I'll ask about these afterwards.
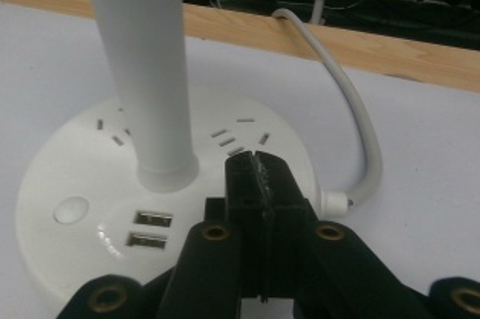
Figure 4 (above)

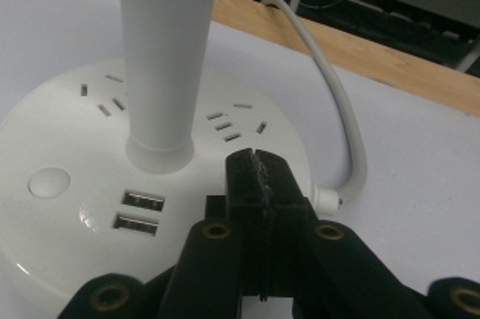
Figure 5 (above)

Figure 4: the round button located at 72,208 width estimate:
12 mm.
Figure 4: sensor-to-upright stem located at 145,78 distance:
89 mm.
